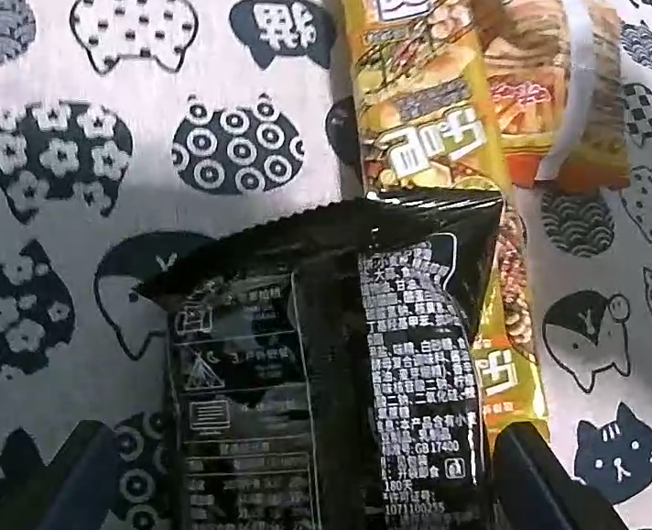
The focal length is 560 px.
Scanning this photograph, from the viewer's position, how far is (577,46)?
16.6 centimetres

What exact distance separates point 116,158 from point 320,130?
66mm

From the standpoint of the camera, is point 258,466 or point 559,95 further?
point 559,95

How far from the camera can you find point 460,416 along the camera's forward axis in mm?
106

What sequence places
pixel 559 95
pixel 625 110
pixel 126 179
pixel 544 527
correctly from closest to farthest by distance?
1. pixel 544 527
2. pixel 126 179
3. pixel 559 95
4. pixel 625 110

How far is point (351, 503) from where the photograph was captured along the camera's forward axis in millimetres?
107

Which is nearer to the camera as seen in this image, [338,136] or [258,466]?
[258,466]

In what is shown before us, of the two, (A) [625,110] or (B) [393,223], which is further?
(A) [625,110]

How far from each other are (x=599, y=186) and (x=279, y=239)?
0.475ft

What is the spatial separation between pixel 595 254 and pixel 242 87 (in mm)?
147

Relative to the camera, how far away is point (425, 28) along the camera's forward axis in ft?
0.525

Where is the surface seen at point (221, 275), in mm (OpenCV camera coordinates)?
(-24, 2, 127)

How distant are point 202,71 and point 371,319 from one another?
0.102 meters

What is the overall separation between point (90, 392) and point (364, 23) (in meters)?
0.135

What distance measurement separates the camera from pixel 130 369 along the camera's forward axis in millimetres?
136

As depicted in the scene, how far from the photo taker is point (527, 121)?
174 mm

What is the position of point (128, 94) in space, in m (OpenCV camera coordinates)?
(-0.058, -0.051, 0.155)

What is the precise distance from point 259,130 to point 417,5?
64mm

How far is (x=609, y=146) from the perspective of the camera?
184 millimetres

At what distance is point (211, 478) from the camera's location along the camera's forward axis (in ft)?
0.379

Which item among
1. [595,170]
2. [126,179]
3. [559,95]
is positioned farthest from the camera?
[595,170]

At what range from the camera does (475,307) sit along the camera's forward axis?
11.5 cm

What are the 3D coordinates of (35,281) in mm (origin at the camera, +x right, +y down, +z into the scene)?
(-74, 4, 129)
